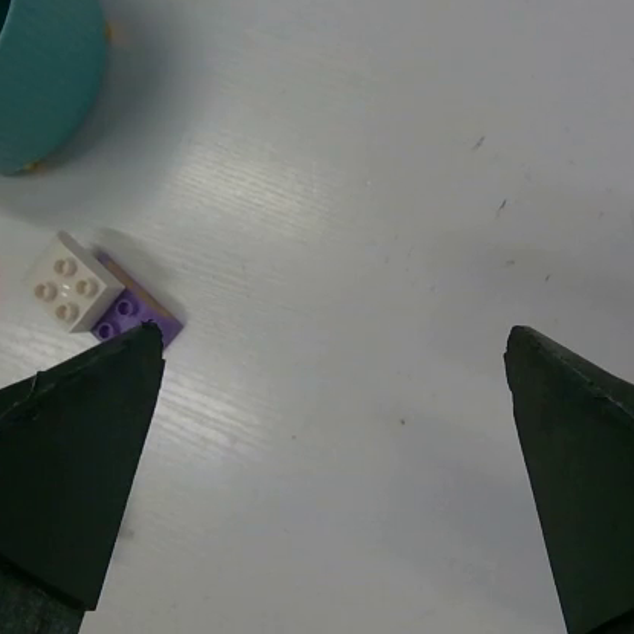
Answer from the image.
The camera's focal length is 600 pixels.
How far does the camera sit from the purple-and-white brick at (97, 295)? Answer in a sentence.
Its depth is about 300 mm.
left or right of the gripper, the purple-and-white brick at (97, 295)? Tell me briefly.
Looks like left.
